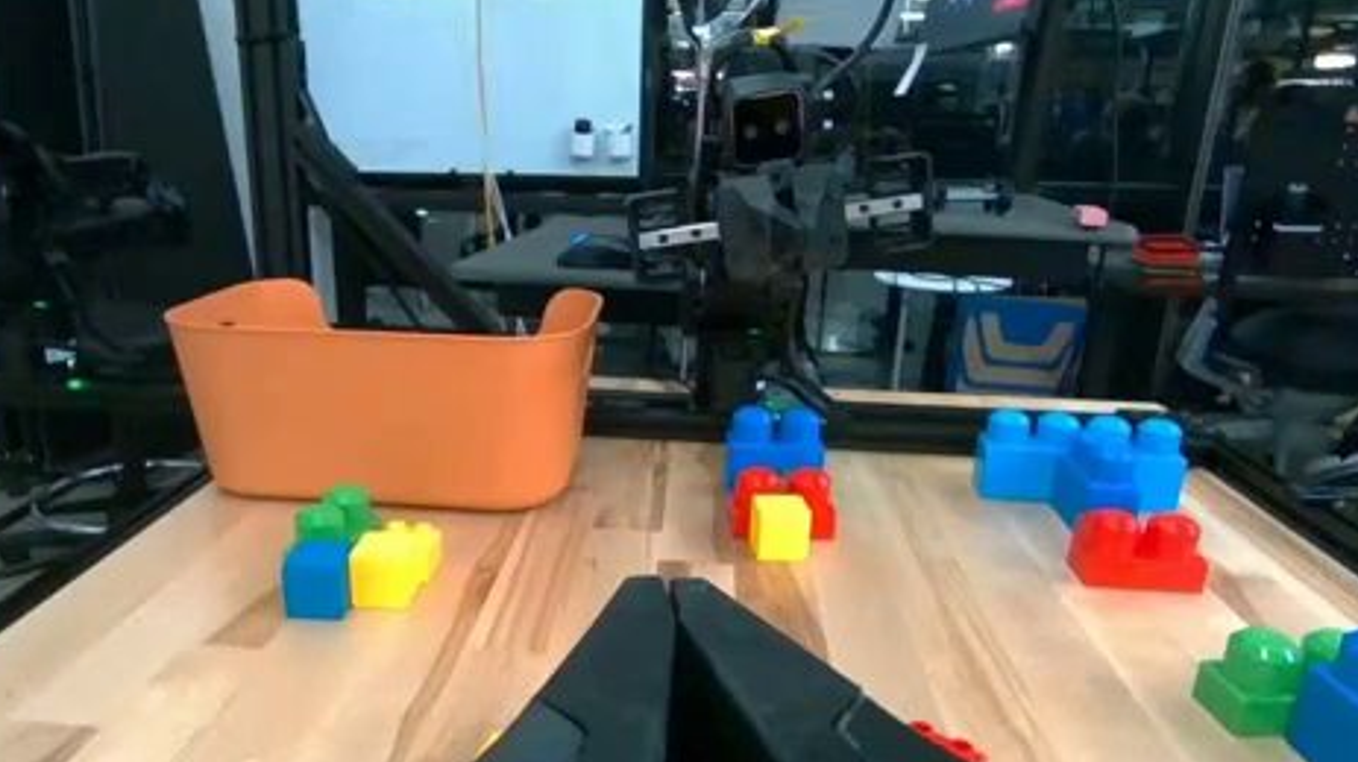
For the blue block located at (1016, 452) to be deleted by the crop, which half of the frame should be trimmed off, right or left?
right
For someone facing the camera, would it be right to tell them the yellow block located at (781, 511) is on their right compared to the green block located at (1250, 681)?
yes
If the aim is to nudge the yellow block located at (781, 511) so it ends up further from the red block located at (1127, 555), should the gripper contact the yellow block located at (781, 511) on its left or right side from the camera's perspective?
right
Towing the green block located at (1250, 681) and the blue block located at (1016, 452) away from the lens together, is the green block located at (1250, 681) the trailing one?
yes
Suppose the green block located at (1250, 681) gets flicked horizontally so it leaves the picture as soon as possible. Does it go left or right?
right
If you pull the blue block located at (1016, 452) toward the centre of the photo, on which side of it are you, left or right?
left
